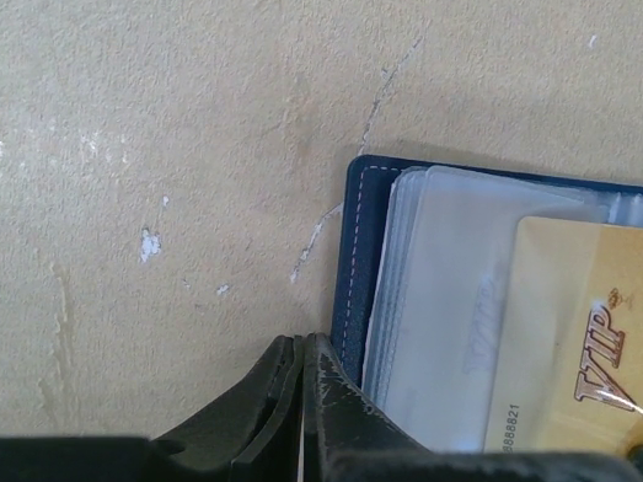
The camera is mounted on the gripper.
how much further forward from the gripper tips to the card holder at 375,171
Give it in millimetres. Around 32 millimetres forward.
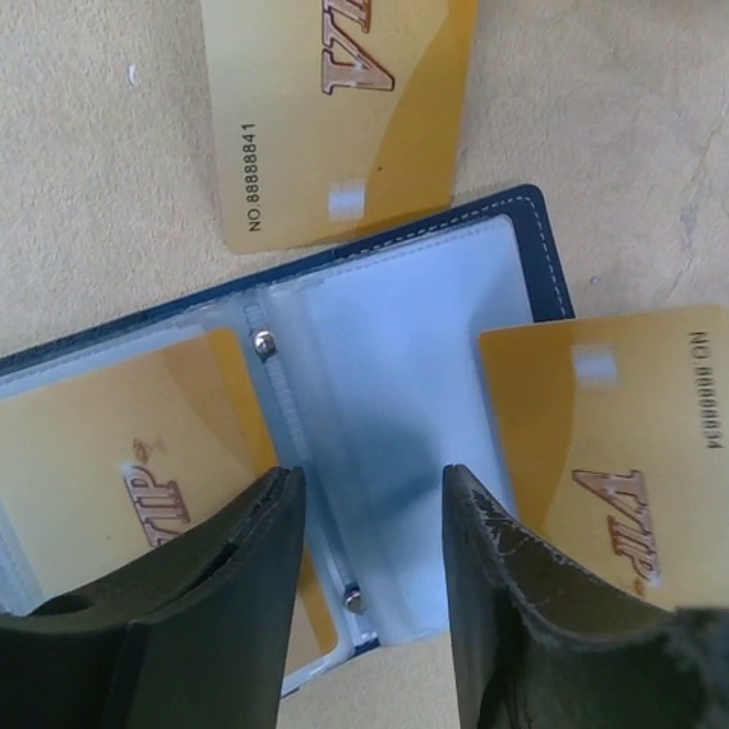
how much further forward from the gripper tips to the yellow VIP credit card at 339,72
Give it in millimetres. Around 67 millimetres forward.
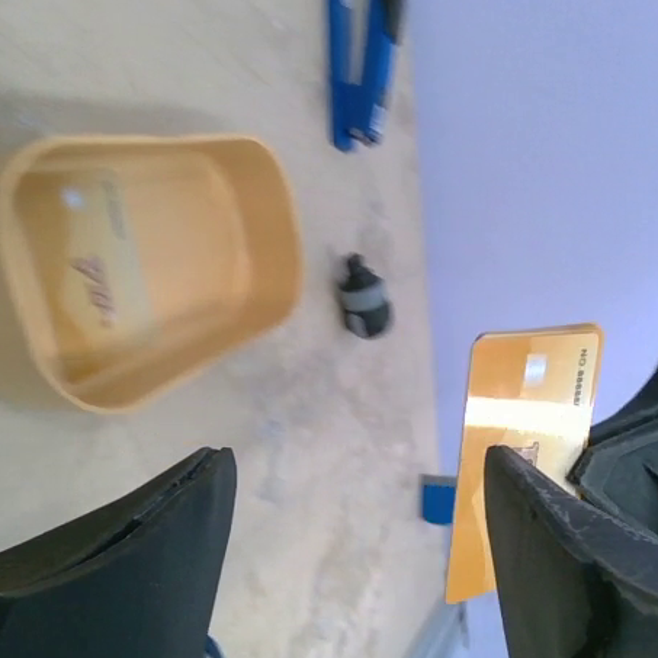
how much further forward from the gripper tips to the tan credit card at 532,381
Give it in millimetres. Around 42 millimetres forward.
